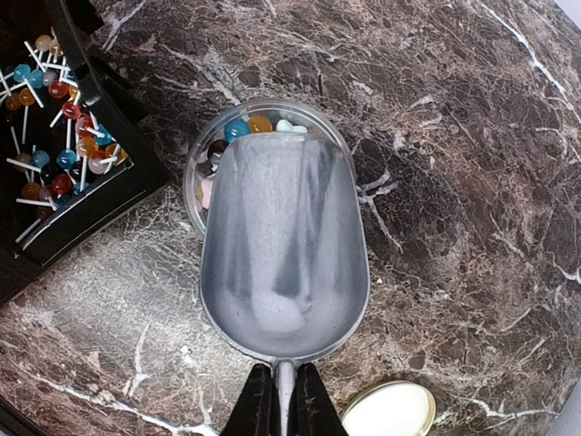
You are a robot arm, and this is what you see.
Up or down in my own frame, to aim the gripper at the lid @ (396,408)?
down
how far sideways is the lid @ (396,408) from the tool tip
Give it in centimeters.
9.3 cm to the right
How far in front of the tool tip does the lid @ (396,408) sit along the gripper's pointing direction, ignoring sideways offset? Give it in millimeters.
62 mm
